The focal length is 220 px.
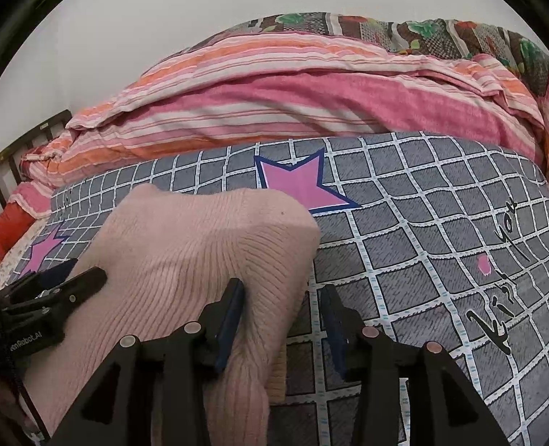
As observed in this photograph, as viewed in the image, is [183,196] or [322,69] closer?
[183,196]

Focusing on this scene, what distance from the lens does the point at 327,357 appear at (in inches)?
4.00

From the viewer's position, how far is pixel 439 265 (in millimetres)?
130

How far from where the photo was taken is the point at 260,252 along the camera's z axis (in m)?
0.115

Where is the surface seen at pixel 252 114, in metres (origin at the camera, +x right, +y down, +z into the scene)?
(-0.032, -0.152, 0.285)

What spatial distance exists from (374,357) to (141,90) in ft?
1.503

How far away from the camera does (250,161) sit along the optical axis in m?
0.260

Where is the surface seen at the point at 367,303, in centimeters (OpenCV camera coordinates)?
(5.8, 5.0, 12.3)

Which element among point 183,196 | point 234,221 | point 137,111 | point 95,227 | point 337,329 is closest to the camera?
point 337,329

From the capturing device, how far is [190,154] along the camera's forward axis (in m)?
0.300

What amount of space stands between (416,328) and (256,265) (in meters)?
0.099

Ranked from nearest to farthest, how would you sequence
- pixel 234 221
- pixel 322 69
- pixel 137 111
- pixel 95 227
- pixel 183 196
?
pixel 234 221 → pixel 183 196 → pixel 322 69 → pixel 95 227 → pixel 137 111

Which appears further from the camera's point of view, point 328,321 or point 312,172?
point 312,172

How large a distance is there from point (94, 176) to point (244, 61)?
34.7cm

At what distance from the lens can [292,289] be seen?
0.105m

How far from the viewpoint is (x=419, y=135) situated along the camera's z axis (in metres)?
0.219

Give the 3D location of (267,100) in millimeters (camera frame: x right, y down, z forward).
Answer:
(-11, -165, 270)

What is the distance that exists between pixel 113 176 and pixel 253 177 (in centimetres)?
27.1

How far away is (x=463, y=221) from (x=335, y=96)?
0.208 metres

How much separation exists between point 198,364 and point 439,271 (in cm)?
15.9

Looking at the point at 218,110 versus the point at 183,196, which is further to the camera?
the point at 218,110

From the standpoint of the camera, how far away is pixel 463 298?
0.336ft

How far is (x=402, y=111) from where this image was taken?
0.230 meters
